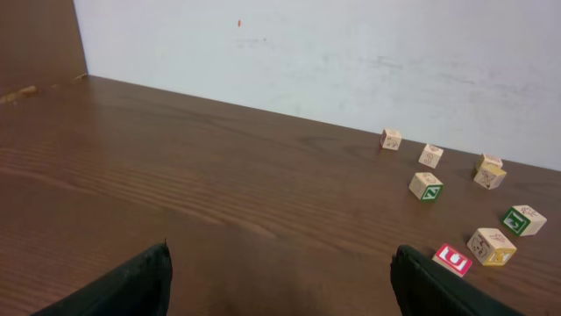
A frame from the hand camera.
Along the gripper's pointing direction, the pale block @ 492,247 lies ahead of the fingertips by 17 cm.
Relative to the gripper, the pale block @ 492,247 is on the right.
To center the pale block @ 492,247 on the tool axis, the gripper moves 24 cm to the right and 16 cm down.
